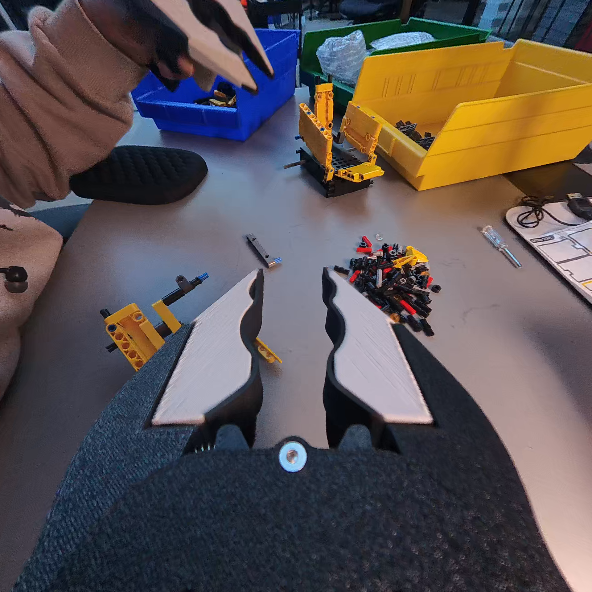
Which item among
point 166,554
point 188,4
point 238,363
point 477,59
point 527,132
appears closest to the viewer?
point 166,554

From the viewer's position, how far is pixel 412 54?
1.233ft

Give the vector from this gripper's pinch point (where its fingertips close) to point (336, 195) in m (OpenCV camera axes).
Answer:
(0.054, -0.120, 0.181)

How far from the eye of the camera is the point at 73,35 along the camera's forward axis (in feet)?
0.801

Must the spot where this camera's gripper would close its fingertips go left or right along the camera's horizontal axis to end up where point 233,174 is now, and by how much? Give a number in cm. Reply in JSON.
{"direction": "left", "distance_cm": 9.5}

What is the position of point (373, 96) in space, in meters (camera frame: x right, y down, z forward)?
(0.126, -0.321, 0.401)

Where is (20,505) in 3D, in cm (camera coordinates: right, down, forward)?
(-16.7, 12.7, 15.1)

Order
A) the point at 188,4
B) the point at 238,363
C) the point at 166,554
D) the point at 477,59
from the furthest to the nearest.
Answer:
the point at 477,59 > the point at 188,4 > the point at 238,363 > the point at 166,554

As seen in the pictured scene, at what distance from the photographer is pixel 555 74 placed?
1.216 ft

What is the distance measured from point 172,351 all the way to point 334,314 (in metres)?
0.061

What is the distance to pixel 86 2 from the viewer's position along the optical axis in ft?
0.760

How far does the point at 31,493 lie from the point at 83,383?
67 millimetres

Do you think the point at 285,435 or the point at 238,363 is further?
the point at 285,435

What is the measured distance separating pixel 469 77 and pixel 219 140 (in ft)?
1.454

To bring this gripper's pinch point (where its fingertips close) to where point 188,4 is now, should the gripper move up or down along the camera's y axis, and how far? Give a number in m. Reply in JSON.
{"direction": "up", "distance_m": 0.253}

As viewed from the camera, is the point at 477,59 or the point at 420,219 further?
the point at 477,59

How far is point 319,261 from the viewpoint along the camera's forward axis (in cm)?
26.5

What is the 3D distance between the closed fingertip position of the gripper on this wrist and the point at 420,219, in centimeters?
22.7

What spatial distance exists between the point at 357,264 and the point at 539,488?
19.7 centimetres

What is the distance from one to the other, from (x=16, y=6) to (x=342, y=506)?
397.3cm

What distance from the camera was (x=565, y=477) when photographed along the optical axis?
0.152 m

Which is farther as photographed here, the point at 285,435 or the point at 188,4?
the point at 188,4

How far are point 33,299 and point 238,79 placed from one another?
0.273 meters

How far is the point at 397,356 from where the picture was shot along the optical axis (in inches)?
3.15

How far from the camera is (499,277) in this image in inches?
9.68

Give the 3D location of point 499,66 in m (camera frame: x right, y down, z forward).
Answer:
(0.344, -0.389, 0.421)

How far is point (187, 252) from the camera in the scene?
27.8cm
